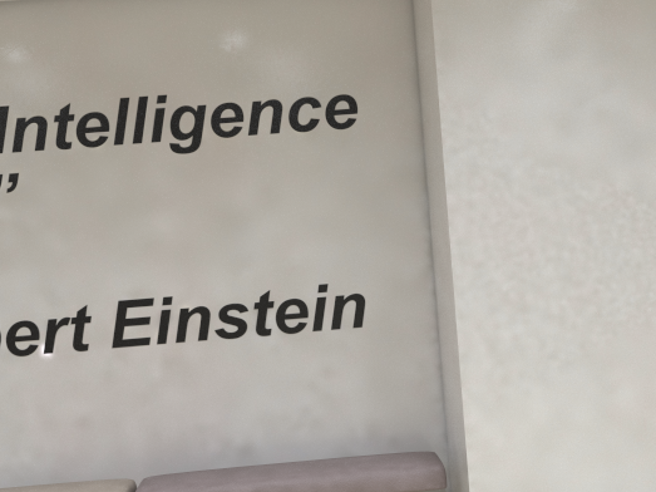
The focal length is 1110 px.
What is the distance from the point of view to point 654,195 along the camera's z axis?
20.4ft

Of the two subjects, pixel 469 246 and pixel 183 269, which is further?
pixel 183 269

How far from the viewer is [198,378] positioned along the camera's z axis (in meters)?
7.01

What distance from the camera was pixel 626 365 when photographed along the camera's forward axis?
6.23 meters

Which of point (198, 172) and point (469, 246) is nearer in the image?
point (469, 246)

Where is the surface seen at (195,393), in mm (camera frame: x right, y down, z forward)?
(-831, 923, 7012)

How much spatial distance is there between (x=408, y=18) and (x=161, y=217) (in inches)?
79.0

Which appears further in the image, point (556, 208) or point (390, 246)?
point (390, 246)

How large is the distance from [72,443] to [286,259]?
5.76 feet

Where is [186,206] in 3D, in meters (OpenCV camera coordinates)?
(-0.89, -0.25, 7.00)

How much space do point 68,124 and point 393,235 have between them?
7.03ft

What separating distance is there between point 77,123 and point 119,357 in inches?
58.2

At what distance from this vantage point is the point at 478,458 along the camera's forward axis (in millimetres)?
6206

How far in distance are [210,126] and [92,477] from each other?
7.58 feet

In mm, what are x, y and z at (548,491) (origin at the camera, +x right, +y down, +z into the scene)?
(1239, 1375, 6218)

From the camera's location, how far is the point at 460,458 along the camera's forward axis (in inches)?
254

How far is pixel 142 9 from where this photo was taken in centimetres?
699

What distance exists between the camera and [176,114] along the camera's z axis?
7.00 m

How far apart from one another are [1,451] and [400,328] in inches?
102

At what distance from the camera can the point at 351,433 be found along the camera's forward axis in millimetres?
7040

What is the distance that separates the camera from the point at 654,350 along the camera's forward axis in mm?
6233
